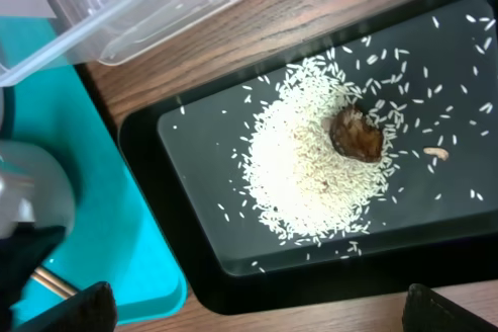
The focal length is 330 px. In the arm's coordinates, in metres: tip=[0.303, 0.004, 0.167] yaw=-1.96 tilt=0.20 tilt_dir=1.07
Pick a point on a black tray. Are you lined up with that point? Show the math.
Black tray: pixel (464, 239)
Going straight down, the gripper lands at: (302, 139)
Gap right in the picture ≈ 0.129 m
Gap up in the picture ≈ -0.070 m
Picture right, in the arm's axes = (cos(yaw), sin(yaw)) = (cos(-1.96), sin(-1.96)) = (-0.379, -0.925)
Picture up, in the arm's axes = (-sin(yaw), cos(yaw)) = (0.925, -0.379)
Move = gap right × picture right + gap up × picture up = 0.129 × (-0.379, -0.925) + (-0.070) × (0.925, -0.379) = (-0.114, -0.093) m
New position = tip + move = (0.303, 0.004) + (-0.114, -0.093) = (0.189, -0.089) m
Length of the move = √((-0.114)² + (-0.093)²) = 0.147 m
Lined up (within 0.02 m)? 0.147 ≥ 0.02, so no
